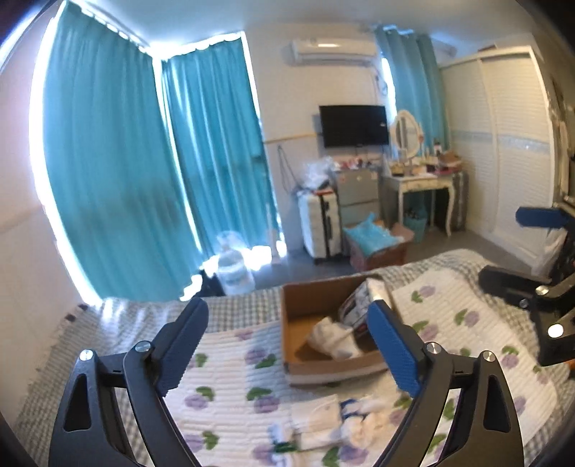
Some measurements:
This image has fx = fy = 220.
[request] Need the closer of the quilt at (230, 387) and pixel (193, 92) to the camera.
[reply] The quilt at (230, 387).
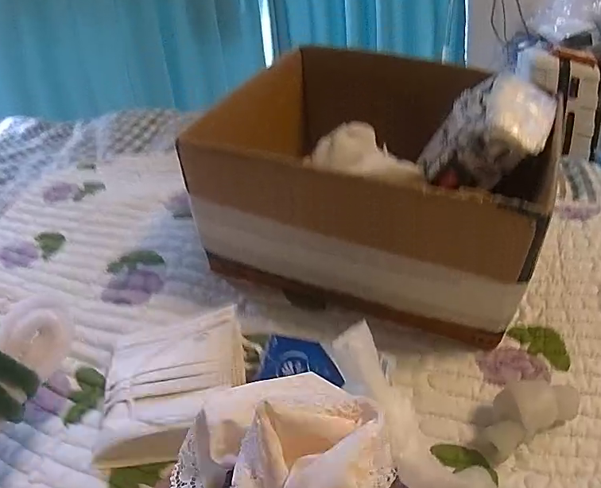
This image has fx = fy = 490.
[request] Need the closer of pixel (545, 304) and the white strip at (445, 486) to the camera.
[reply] The white strip at (445, 486).
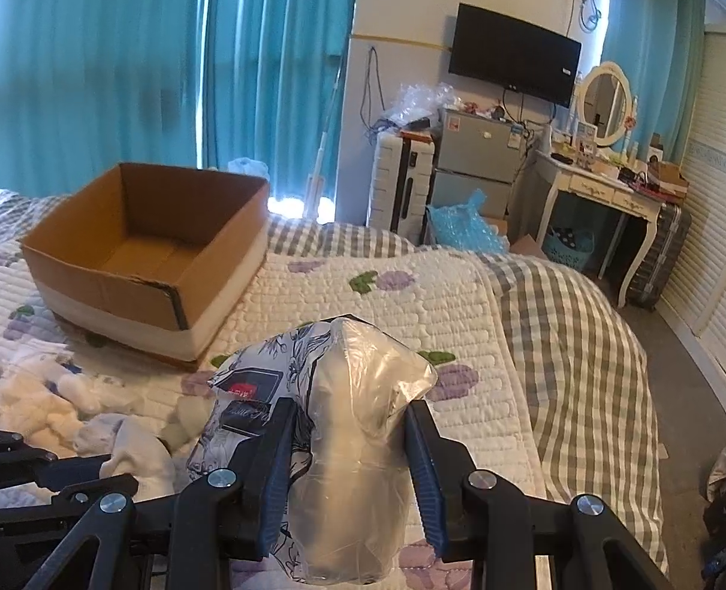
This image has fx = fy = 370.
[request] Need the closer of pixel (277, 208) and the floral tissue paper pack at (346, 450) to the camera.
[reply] The floral tissue paper pack at (346, 450).
